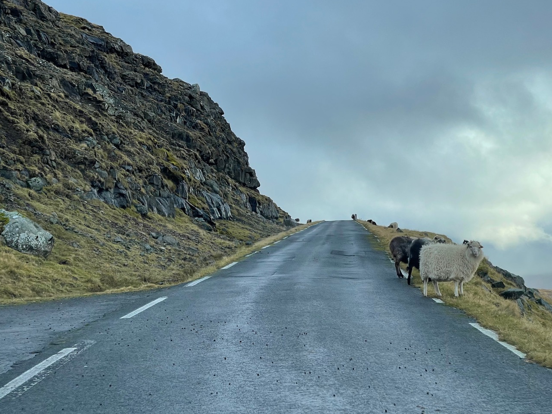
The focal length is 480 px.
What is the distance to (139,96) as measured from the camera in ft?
201

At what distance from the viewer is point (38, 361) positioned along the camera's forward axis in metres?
6.08

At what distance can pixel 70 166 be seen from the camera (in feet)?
94.5

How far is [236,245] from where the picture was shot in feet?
115

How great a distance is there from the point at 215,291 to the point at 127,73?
57.0 m

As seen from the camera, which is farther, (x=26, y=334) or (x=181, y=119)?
(x=181, y=119)

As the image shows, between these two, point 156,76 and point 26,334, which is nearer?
point 26,334

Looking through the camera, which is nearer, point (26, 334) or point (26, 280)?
point (26, 334)

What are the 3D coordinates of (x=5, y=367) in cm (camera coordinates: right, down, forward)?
(-330, 196, 587)

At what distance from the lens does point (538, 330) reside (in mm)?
8243

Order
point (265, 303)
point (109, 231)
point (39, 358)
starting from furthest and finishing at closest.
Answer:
point (109, 231) > point (265, 303) > point (39, 358)

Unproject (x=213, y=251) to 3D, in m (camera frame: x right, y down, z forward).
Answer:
(-3.93, 2.77, 29.94)

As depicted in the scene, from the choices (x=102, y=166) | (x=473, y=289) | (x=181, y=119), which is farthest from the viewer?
(x=181, y=119)

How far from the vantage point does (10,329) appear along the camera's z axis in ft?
27.1

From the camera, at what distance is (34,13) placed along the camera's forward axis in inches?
2093

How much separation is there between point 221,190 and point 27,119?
33441 millimetres

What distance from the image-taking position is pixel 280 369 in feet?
18.5

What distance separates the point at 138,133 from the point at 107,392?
4290 centimetres

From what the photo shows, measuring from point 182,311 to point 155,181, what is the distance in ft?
98.1

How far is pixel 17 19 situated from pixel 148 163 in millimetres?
22889

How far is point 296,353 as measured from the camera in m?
6.38

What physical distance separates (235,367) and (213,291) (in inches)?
282

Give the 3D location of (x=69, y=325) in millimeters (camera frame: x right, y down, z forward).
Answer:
(-3700, 2108, 8571)
